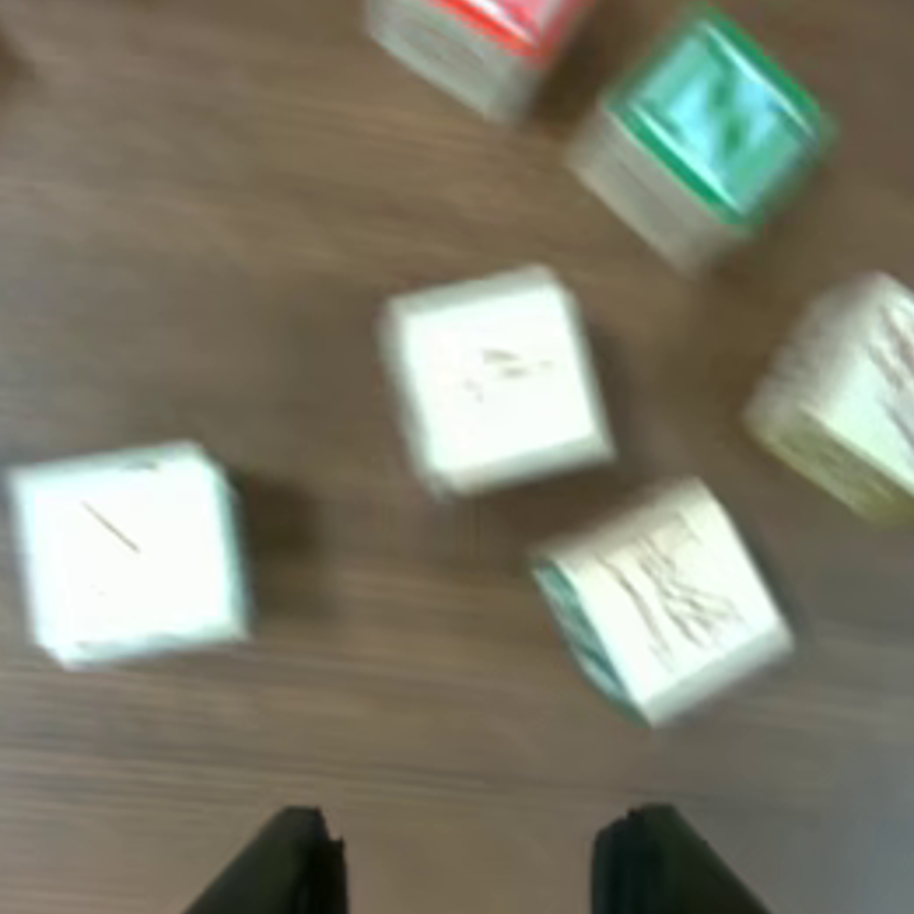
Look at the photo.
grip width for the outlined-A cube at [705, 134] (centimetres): 3.9
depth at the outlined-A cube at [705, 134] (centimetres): 20.4
